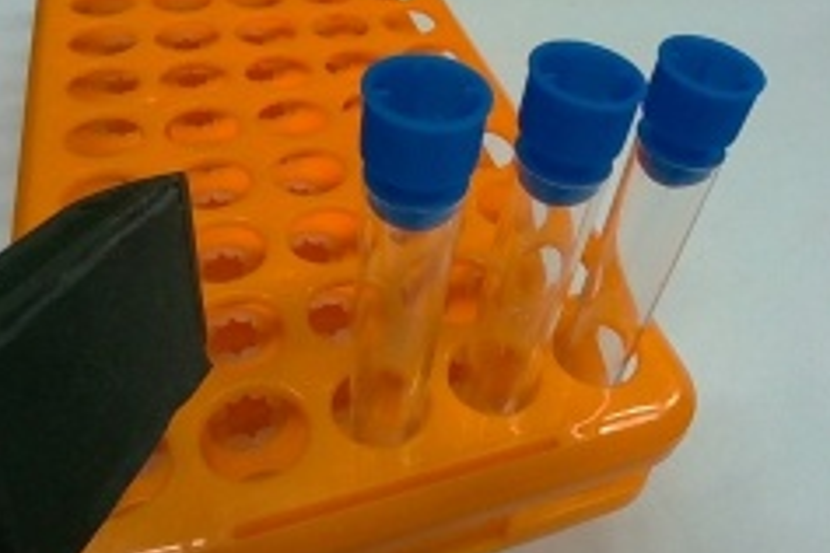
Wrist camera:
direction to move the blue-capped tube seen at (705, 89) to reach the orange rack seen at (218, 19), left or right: left
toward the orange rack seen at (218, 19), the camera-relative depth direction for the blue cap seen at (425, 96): farther
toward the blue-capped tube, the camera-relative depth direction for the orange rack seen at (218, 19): closer
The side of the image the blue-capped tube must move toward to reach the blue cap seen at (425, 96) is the left.
